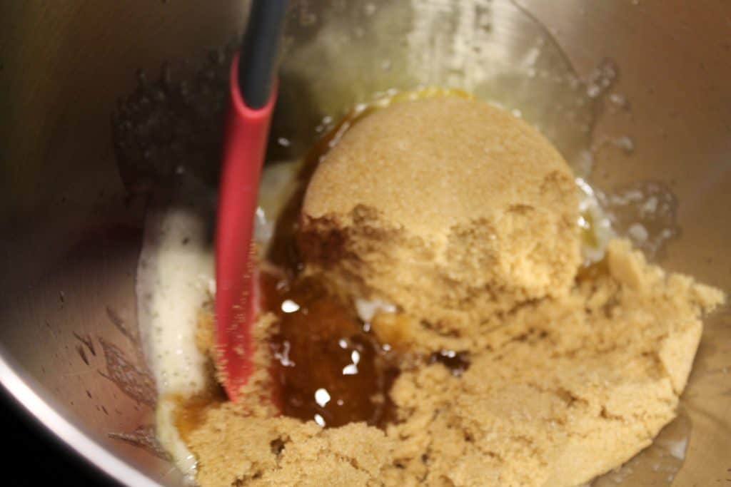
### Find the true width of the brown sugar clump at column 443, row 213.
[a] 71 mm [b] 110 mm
[a]

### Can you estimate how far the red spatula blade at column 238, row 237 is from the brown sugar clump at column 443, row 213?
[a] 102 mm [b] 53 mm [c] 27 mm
[b]

